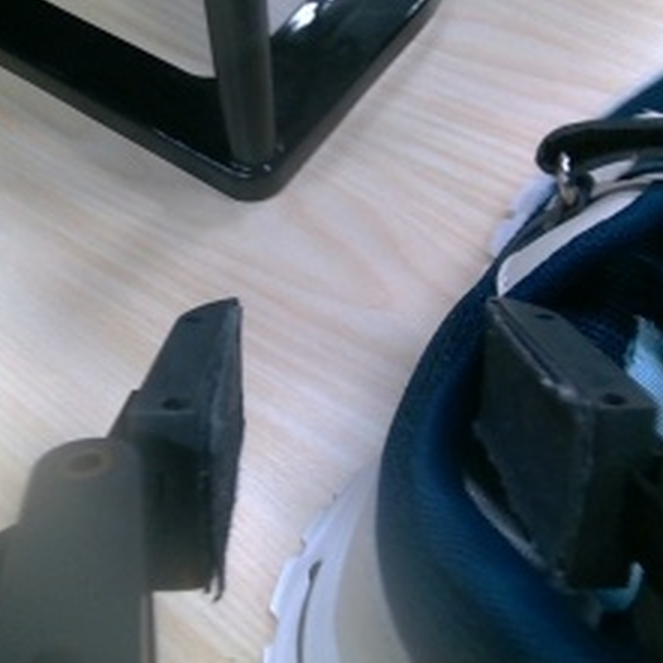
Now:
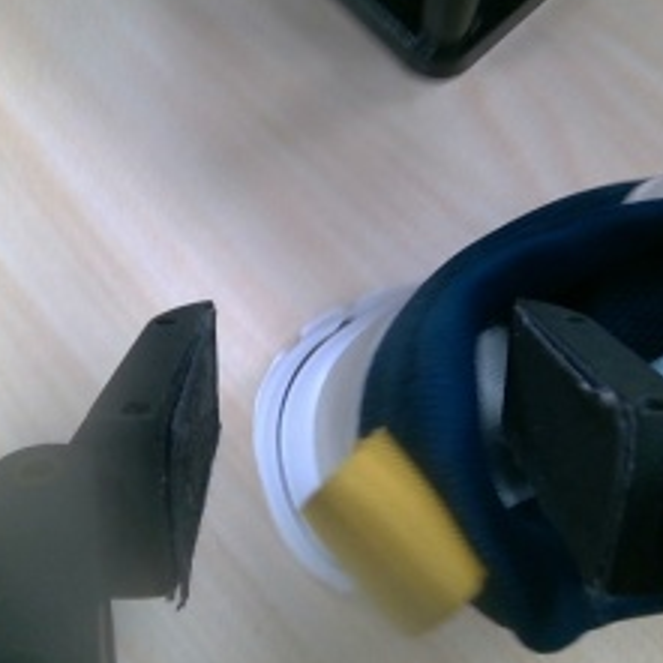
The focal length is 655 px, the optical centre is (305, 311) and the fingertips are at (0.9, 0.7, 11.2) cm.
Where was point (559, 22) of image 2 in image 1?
[357, 136]
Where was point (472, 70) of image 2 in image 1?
[290, 186]
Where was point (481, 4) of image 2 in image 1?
[277, 129]
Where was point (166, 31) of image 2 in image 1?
out of view
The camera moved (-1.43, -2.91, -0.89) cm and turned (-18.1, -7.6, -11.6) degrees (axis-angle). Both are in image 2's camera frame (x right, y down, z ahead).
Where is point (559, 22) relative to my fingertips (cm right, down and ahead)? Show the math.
In image 1: (357, 136)
Lens distortion: small
With the camera's turn undone = (357, 136) rotated by (18.1, 7.6, 11.6) degrees = (525, -95)
Parallax in y = -95 - 22 = -117 px
Pixels from centre = -95 - 311 = -406 px
Depth = (focal length * move down - pixels from centre * move ahead) / parallax = (655 * (-2.91) - (-406) * (-0.89)) / (-117) = (-1906.05 - 361.34) / (-117) = -2267.39 / (-117) = 19.4 cm
Right of the camera = (x - centre x) * depth / focal length = (559 - 305) * 19.4 / 655 = 7.5 cm
Down from the camera = (y - centre y) * depth / focal length = (22 - 311) * 19.4 / 655 = -8.6 cm
From the fingertips = (right, down, depth) - fingertips = (7.5, -8.6, 19.4) - (0.9, 0.7, 11.2) = (6.6, -9.3, 8.2) cm
Between the fingers? no
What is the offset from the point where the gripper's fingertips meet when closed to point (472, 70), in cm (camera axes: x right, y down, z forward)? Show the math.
In image 1: (290, 186)
Lens distortion: small
With the camera's turn undone = (290, 186) rotated by (18.1, 7.6, 11.6) degrees = (433, -43)
Parallax in y = -43 - 70 = -113 px
Pixels from centre = -43 - 311 = -354 px
Depth = (focal length * move down - pixels from centre * move ahead) / parallax = (655 * (-2.91) - (-354) * (-0.89)) / (-113) = (-1906.05 - 315.06) / (-113) = -2221.11 / (-113) = 19.7 cm
Right of the camera = (x - centre x) * depth / focal length = (472 - 305) * 19.7 / 655 = 5.0 cm
Down from the camera = (y - centre y) * depth / focal length = (70 - 311) * 19.7 / 655 = -7.2 cm
From the fingertips = (right, down, depth) - fingertips = (5.0, -7.2, 19.7) - (0.9, 0.7, 11.2) = (4.1, -7.9, 8.5) cm
Between the fingers? no
